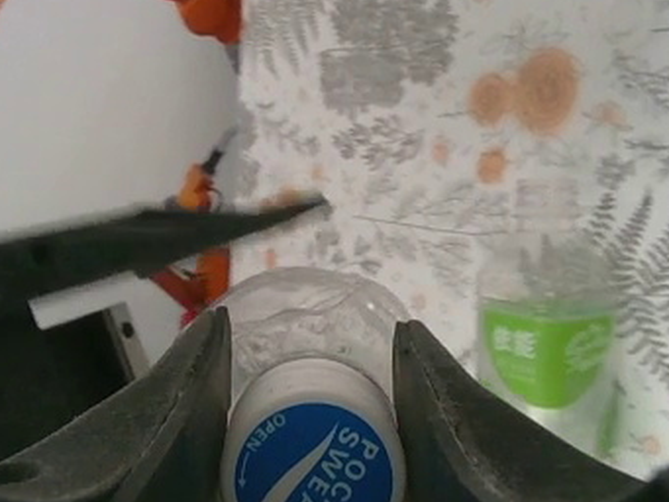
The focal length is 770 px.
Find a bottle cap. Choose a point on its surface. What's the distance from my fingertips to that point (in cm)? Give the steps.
Where the fingertips would meet: pixel (316, 333), depth ≈ 14.9 cm
Bottle cap: pixel (314, 457), depth ≈ 11.9 cm
Forward = object depth - fingertip depth = 11.9 - 14.9 = -3.0 cm
Right of the fingertips ≈ 0.0 cm
Down from the fingertips ≈ 1.5 cm
Straight-line distance = √(forward² + right² + down²) = √((-3.0)² + 0.0² + 1.5²) = 3.4 cm
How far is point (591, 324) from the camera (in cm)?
35.8
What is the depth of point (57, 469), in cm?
7.5
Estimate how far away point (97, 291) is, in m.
0.25
